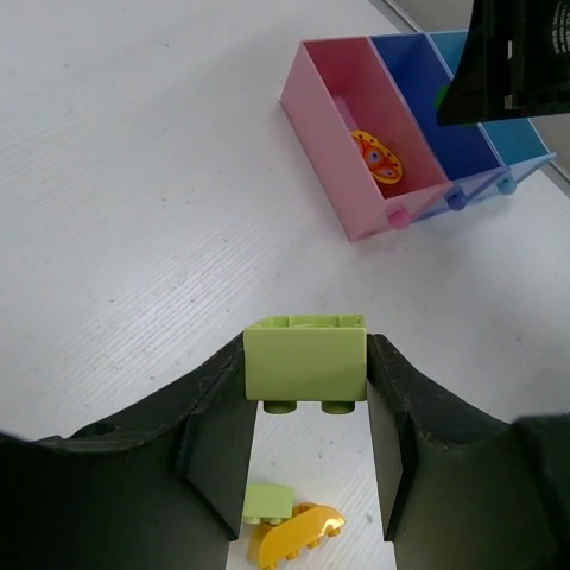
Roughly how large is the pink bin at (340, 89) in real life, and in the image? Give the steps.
Actual size ≈ 18.0 cm
Edge pixels: (315, 41), (407, 225)
Size in the image = √((407 − 315)² + (225 − 41)²) = 206 px
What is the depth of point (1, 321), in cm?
30.6
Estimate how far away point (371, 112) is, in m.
0.46
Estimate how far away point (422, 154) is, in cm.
41.6
